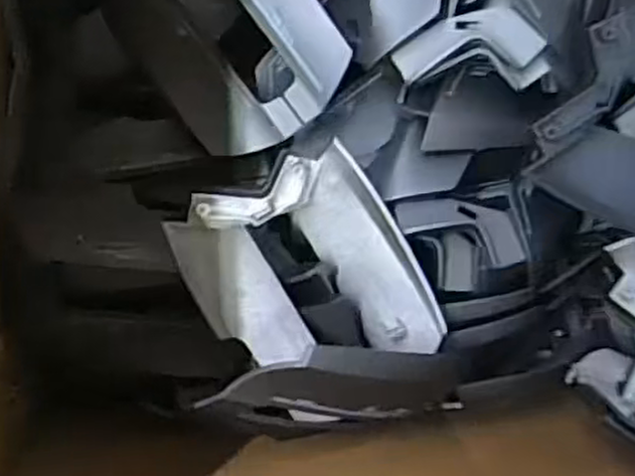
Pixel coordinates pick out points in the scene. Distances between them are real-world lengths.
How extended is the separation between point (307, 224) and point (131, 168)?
5.9 cm

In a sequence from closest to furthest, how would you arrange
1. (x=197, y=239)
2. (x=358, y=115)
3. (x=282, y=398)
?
(x=282, y=398) < (x=197, y=239) < (x=358, y=115)

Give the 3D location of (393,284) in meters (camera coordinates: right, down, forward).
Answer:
(0.022, 0.014, 0.223)

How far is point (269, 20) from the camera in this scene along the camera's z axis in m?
0.223

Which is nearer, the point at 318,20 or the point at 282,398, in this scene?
the point at 282,398

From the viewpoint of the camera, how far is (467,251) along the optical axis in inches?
8.98

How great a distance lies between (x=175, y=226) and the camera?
21.1 cm

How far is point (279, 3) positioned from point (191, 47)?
0.095 ft

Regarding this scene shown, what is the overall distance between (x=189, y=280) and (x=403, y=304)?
0.063 meters

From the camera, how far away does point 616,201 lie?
0.212 meters

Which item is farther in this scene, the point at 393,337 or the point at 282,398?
the point at 393,337

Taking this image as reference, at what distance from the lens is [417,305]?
22.2 centimetres

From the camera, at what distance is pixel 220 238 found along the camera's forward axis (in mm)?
222

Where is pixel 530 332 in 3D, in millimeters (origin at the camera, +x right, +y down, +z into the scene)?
(81, 36, 290)

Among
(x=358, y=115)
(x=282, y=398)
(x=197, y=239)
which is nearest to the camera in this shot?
(x=282, y=398)

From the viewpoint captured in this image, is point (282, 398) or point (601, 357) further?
point (601, 357)

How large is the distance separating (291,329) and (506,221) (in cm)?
7.1

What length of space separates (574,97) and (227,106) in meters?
0.097

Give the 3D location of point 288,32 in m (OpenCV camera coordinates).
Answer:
(-0.009, -0.060, 0.223)

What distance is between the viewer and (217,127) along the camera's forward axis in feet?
0.751

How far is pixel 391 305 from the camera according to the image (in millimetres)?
223

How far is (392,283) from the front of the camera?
0.223 meters

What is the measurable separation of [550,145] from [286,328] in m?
0.091
